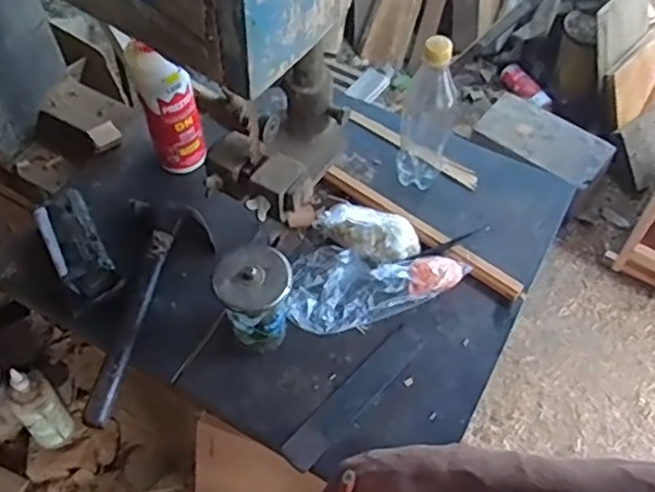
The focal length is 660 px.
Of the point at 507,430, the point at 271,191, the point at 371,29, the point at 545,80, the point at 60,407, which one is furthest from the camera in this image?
the point at 371,29

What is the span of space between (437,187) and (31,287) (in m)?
0.53

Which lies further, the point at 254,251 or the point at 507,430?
the point at 507,430

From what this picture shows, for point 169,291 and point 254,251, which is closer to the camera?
point 254,251

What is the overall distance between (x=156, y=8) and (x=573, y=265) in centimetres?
165.3

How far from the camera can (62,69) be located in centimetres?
107.3

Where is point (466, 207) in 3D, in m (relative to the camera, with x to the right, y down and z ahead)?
(0.183, -0.050, 0.867)

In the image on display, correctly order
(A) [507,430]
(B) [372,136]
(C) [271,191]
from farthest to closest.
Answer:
(A) [507,430], (B) [372,136], (C) [271,191]

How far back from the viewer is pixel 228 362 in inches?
29.22

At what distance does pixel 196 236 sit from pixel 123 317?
0.430ft

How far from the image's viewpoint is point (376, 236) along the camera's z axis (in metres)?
0.78

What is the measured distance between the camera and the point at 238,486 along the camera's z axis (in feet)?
4.08

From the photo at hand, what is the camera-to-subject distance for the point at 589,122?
206.9 cm

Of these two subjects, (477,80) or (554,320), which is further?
(477,80)

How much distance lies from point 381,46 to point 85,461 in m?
1.79

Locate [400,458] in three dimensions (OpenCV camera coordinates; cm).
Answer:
(5.2, 15.3, 47.6)

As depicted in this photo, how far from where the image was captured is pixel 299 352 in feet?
2.45

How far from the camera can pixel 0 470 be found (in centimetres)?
148.8

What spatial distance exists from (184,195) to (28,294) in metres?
0.22

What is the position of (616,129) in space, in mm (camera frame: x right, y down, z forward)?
(862, -347, 1968)

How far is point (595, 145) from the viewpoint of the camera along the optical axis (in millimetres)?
1867

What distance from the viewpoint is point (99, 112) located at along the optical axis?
107.0cm

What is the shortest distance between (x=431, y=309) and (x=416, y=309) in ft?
0.06
